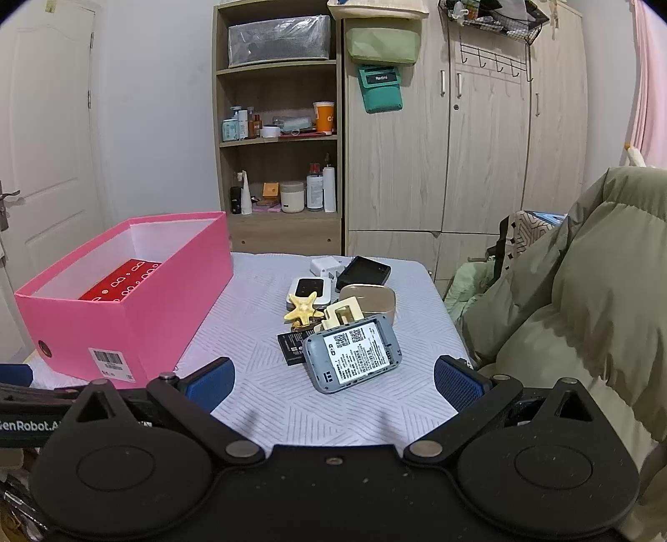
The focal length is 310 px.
How far from the camera would you say the spot at pixel <139, 377> is? I need it in inches. Leave out the unit. Answer: 9.9
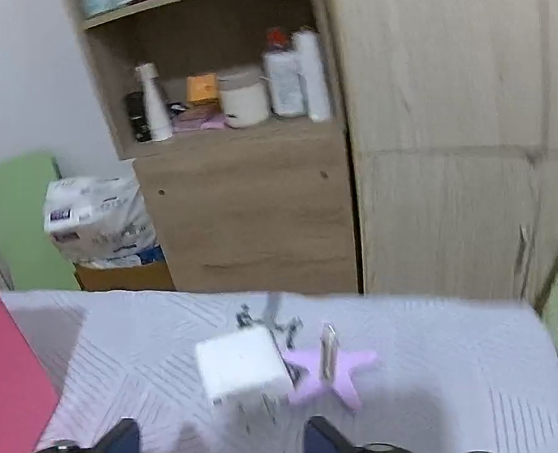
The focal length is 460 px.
How far from the camera would you say the spot at pixel <164, 154> is? I need it in inches. Leave out the unit. Answer: 38.6
